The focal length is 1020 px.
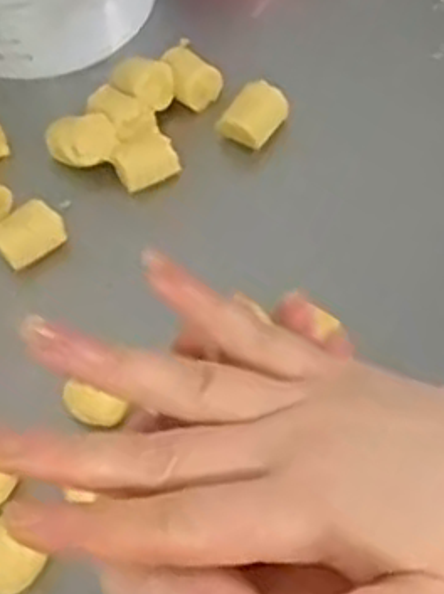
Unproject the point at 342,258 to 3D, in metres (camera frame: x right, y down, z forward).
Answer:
(0.087, -0.028, 0.734)

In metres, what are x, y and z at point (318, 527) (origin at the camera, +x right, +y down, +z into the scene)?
(0.027, 0.065, 0.290)

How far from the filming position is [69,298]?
2.395 ft

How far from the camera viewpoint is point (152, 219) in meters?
0.749

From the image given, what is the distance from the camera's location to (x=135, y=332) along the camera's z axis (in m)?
0.744

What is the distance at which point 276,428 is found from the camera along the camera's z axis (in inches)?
12.38

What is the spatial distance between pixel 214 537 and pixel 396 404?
0.073 metres

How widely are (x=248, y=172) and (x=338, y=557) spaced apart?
1.651 ft

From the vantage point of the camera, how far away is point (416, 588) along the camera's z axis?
27.8 cm

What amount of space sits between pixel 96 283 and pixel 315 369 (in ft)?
1.381

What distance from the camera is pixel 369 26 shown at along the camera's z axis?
81.7 cm

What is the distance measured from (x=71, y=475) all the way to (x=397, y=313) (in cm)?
43.1

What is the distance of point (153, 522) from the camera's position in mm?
299

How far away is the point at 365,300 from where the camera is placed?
716 millimetres

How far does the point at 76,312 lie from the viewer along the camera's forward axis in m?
0.730

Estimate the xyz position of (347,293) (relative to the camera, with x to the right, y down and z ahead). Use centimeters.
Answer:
(8.9, -0.3, 71.9)

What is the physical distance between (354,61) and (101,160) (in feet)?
0.705

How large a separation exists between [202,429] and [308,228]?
44.3 cm
